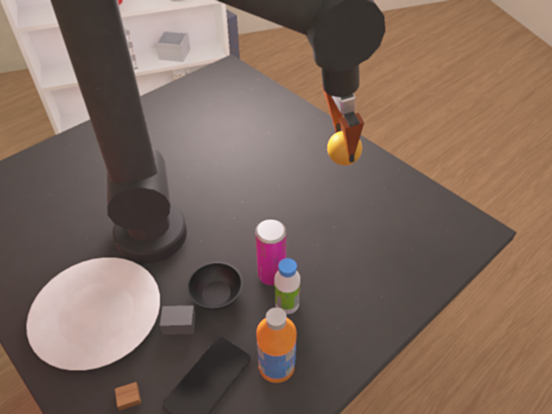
Comparing how far point (346, 246) and the block at (128, 396) are from the camera, the nearer is the block at (128, 396).
Comparing how far the ball at (341, 150) and point (474, 330) are from the camera, the nearer is the ball at (341, 150).
Comparing how far point (135, 285) and point (116, 3) are from the camera, the nearer is point (116, 3).
Comparing how far point (270, 343) and the plate at (93, 314) are from the camera, the nearer is point (270, 343).
The distance from the camera to point (203, 246) is 40.6 inches.
The z-distance from the camera to point (315, 298) is 37.2 inches.
In the real scene, the plate at (93, 314) and the block at (128, 396) are separated by 7.1 inches, point to point.
